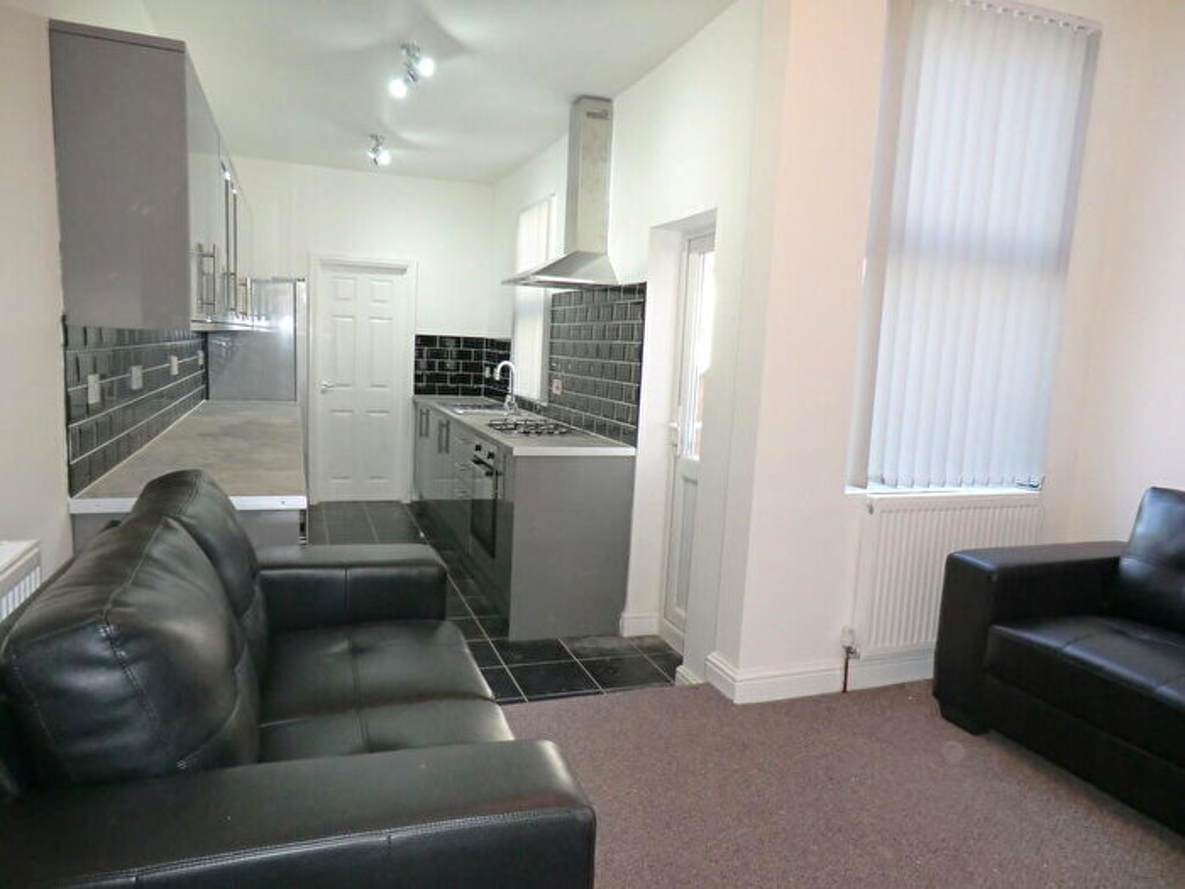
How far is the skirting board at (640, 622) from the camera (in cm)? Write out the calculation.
Edges: (619, 624), (660, 624)
True size ≈ 19.5 cm
Size in the image = 660 − 619 = 41 px
Focal length ≈ 820 px
Depth = focal length × true size / size in the image = 820 × 19.5 / 41 = 390.0 cm
